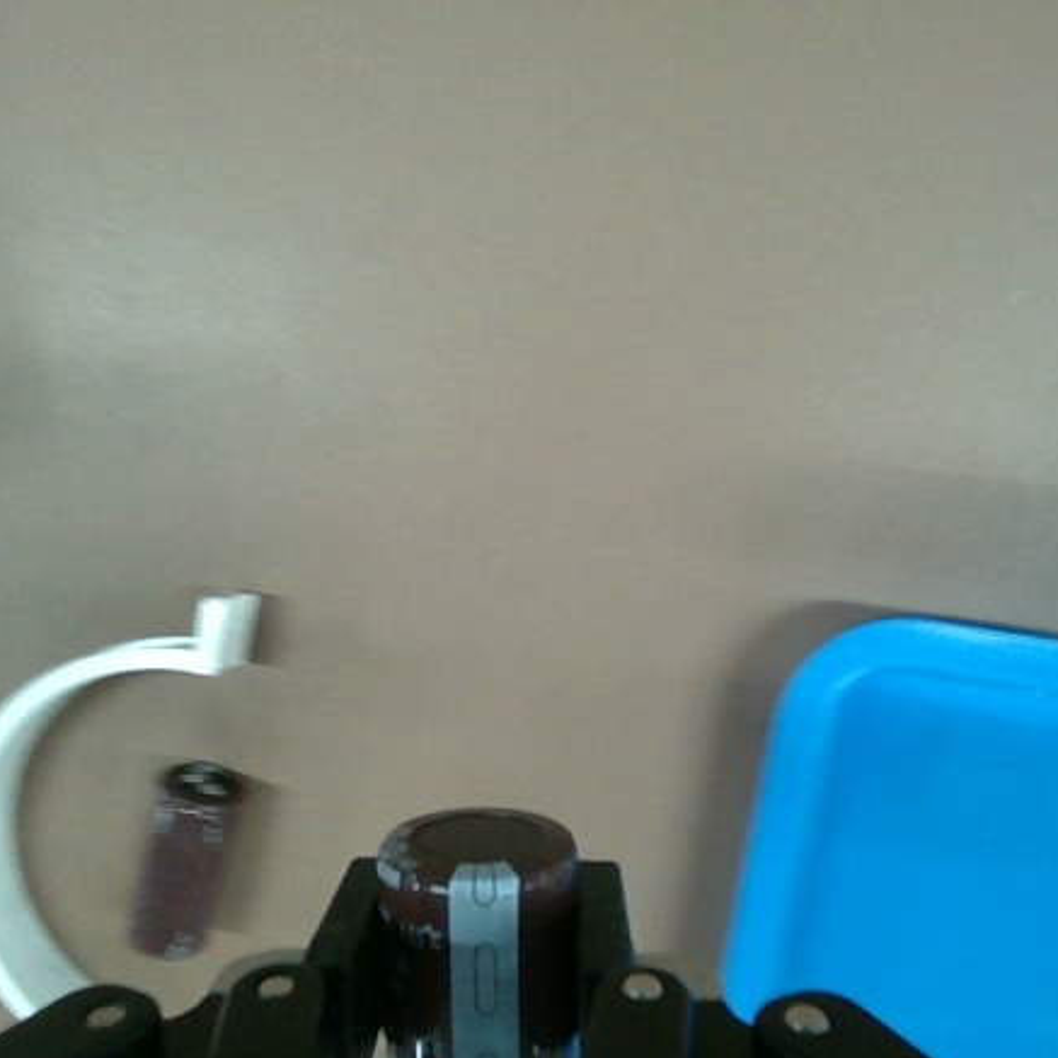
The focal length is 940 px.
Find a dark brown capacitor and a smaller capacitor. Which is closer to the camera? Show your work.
Dark brown capacitor: at (475, 933), depth ≈ 12.9 cm
Smaller capacitor: at (187, 858), depth ≈ 31.3 cm
Depths: 12.9 < 31.3
Answer: dark brown capacitor
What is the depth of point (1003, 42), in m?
0.272
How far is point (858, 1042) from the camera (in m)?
0.105
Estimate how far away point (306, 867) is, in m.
0.339
